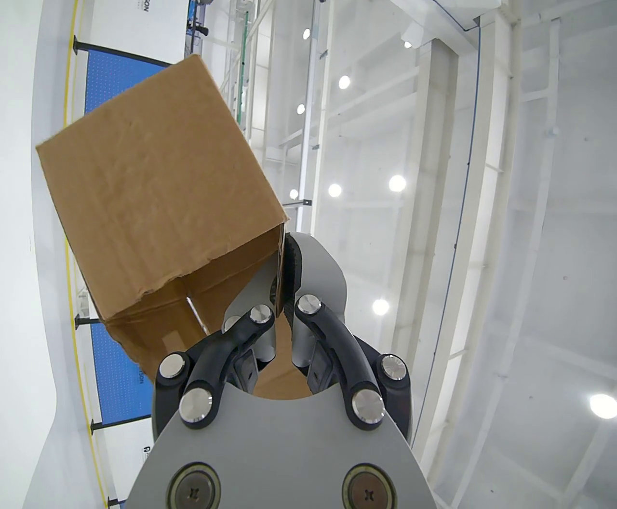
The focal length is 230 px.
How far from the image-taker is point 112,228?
3.52 inches

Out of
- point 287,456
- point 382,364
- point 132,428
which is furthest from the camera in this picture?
point 132,428

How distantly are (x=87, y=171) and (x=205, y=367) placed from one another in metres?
0.090

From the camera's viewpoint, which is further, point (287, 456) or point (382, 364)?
point (382, 364)

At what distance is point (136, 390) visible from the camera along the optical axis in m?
2.597

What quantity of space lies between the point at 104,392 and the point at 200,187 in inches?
138.47

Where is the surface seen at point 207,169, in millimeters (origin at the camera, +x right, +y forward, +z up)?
(-34, 91, 31)

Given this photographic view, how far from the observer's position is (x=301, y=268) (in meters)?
0.099

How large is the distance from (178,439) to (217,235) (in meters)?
0.063

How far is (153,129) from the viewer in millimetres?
90

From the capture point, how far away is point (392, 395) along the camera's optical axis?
0.207ft

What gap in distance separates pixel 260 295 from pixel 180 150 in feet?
0.217

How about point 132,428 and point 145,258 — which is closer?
point 145,258

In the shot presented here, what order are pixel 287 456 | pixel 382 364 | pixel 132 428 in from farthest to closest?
pixel 132 428
pixel 382 364
pixel 287 456

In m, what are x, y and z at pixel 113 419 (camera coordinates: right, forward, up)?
(-2.030, 2.504, -1.945)

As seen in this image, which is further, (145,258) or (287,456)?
(145,258)

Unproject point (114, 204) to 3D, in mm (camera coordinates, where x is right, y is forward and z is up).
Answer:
(-70, 90, 17)

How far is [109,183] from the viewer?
90mm

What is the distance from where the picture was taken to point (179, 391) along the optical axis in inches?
2.52

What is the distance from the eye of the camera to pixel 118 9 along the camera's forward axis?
177.6 centimetres

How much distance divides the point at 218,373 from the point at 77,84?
292.1 cm

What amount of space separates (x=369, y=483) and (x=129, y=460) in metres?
4.344

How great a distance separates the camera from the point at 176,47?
2.071 meters
